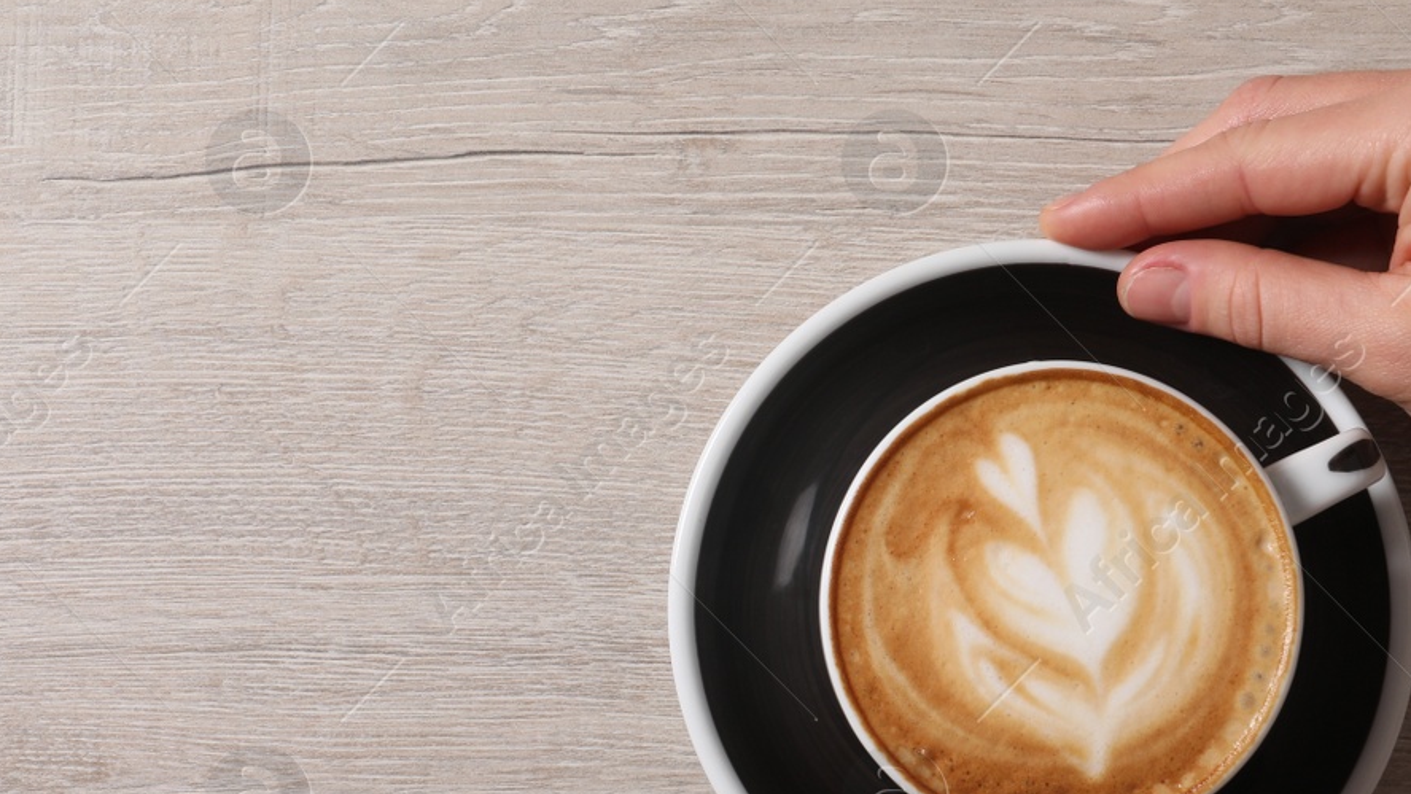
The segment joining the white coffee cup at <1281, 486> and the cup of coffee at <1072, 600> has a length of 46 mm.
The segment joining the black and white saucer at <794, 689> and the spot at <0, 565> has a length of 177 mm.
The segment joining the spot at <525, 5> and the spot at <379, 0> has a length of 33 mm.
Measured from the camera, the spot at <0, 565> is 402 mm away.
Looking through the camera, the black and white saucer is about 373 mm away.
